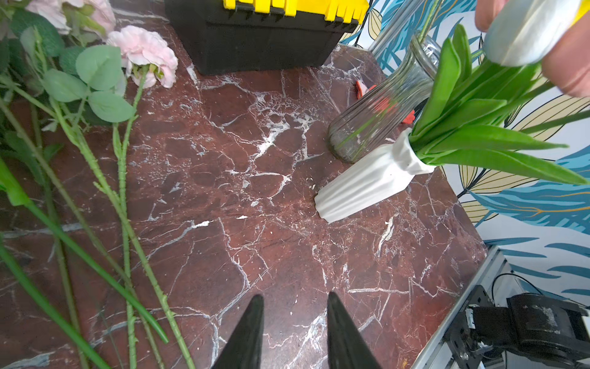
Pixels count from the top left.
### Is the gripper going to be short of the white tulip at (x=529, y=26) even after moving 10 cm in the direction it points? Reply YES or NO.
NO

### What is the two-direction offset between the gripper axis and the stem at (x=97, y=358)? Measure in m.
left: 0.174 m / down: 0.122 m

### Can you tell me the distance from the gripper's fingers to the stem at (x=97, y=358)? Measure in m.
roughly 0.215 m

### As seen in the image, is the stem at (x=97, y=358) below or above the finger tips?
below

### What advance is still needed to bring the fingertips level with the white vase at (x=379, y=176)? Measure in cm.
roughly 16.3 cm

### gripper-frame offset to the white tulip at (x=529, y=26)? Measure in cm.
right: 12.5 cm / up: 10.9 cm / forward: 7.1 cm

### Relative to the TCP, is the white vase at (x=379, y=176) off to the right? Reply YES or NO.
YES

